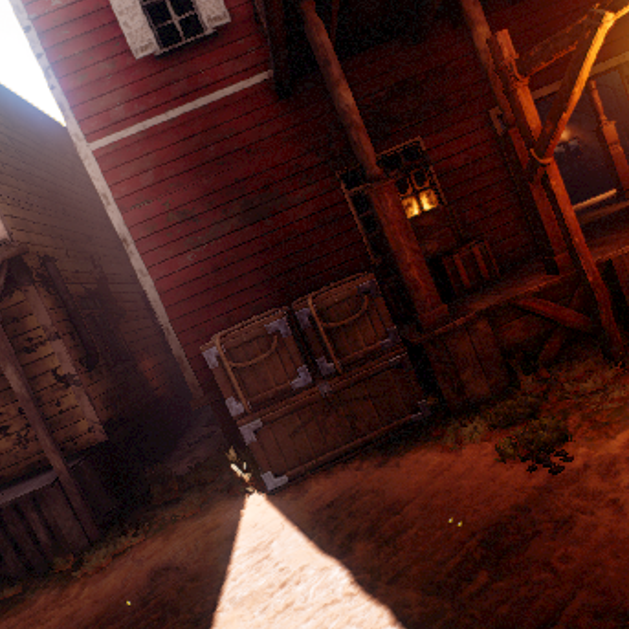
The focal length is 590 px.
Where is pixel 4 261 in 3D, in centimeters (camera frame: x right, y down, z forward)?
(-407, -68, 816)

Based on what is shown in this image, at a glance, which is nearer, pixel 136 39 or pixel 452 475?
pixel 452 475

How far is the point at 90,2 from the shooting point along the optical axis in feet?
29.2

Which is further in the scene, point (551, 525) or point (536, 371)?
point (536, 371)

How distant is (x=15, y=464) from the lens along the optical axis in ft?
29.7

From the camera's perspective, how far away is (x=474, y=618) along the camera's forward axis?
2.98 meters

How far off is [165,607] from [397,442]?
2.81 meters

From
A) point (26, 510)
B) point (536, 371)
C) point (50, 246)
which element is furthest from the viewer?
point (50, 246)

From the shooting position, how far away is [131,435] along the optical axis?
10.3 metres

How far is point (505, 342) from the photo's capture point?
651 cm

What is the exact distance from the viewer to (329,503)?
216 inches

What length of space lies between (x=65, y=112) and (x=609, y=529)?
8.80 m

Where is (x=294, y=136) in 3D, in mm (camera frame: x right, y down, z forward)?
(-263, -2642, 9014)

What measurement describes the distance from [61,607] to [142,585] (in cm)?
95

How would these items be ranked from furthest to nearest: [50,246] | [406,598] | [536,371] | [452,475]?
[50,246] → [536,371] → [452,475] → [406,598]

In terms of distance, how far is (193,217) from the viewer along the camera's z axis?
905 centimetres

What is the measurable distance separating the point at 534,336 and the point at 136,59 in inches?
268

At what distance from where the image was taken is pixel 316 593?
3.96 metres

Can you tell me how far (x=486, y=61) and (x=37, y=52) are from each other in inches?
251

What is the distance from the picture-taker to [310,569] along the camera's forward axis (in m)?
4.34

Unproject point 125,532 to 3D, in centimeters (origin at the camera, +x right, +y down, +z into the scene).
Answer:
(-229, 269, 724)

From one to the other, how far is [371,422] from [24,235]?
20.9ft
